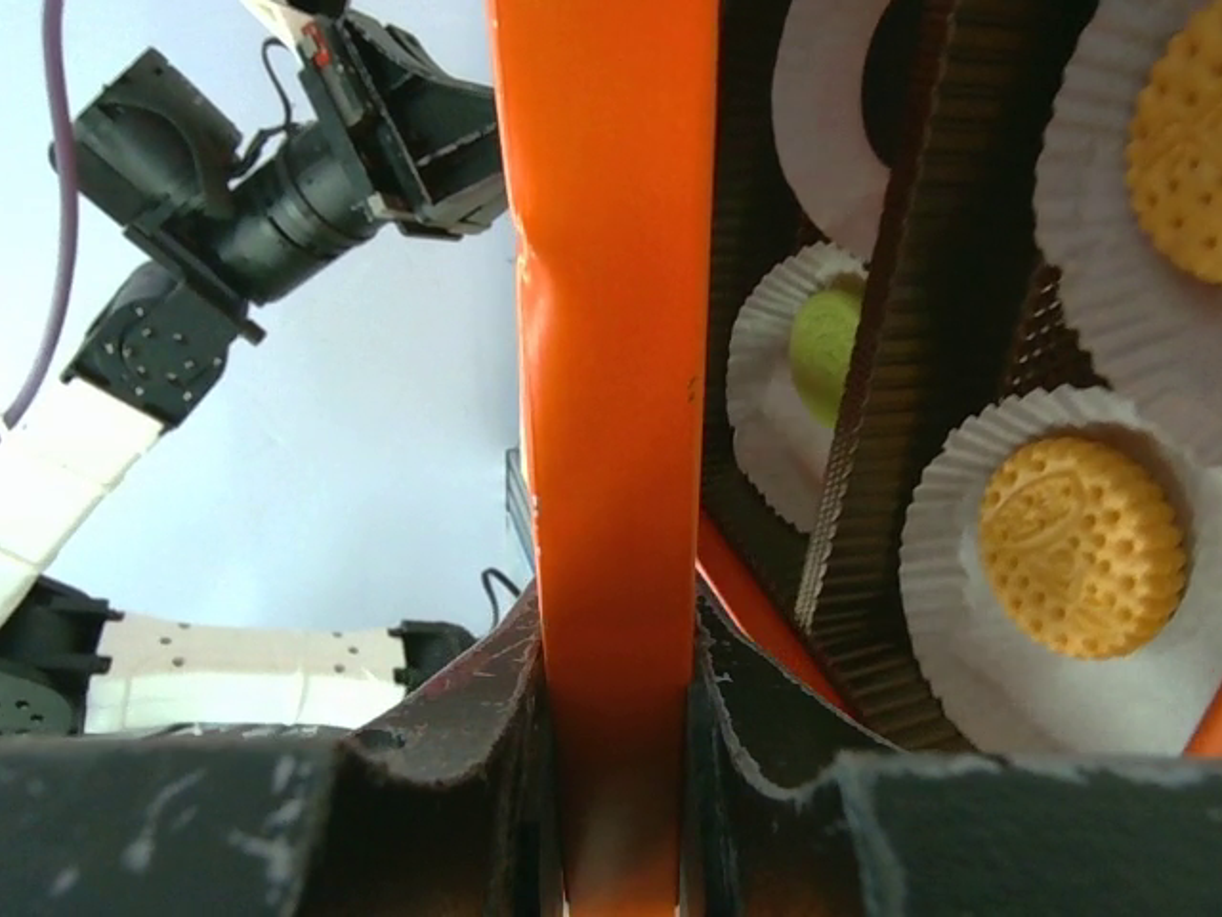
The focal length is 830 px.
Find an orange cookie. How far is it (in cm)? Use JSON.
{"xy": [1085, 562], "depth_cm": 17.9}
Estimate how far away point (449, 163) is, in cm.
38.1
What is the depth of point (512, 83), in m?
0.065
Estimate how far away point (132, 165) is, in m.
0.381
